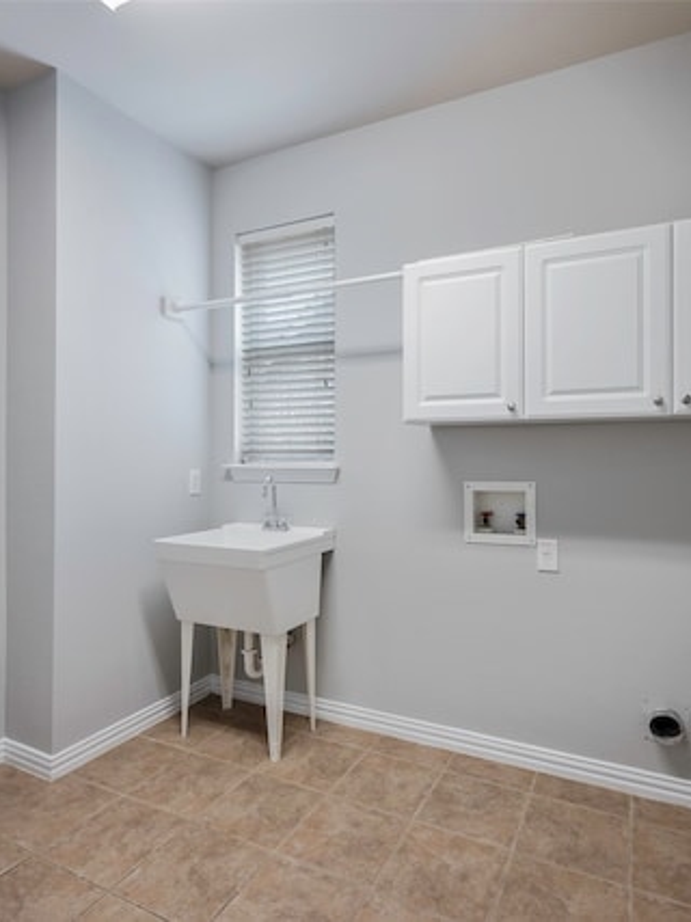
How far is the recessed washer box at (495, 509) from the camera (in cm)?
236.5
